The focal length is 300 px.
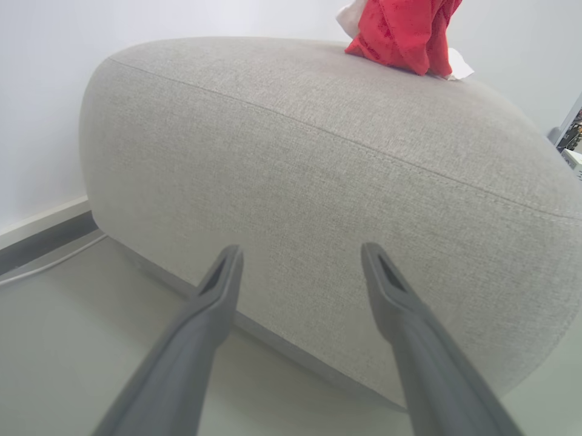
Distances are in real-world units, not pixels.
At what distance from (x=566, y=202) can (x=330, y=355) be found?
0.770ft

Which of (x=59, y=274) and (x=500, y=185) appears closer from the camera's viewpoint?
(x=500, y=185)

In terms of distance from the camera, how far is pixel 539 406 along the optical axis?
0.402 m

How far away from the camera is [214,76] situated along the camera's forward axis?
281mm

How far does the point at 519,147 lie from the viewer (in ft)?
0.753

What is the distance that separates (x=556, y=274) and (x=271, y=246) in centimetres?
21.7

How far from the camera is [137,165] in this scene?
1.028ft

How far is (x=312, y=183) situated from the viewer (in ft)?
0.767

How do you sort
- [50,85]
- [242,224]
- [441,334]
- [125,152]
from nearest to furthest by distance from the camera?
1. [441,334]
2. [242,224]
3. [125,152]
4. [50,85]

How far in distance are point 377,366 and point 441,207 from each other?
0.158 meters

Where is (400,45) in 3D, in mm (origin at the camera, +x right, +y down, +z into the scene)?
(120, -189, 318)

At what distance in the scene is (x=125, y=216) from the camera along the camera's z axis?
1.172 ft

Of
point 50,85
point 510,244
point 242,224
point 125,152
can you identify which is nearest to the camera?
point 510,244

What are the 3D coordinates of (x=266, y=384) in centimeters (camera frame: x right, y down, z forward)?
(-3.2, 22.2, 38.4)

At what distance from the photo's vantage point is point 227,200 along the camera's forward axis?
27.2 centimetres

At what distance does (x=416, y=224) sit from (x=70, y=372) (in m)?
0.430

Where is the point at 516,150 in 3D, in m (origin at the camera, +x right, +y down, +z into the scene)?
(0.182, -0.055, 0.225)

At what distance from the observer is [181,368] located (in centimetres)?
6.3

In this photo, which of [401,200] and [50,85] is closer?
[401,200]

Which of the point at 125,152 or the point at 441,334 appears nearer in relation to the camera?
the point at 441,334

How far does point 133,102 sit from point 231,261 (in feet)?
0.900

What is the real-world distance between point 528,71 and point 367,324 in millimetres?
1165

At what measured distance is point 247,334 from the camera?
437mm
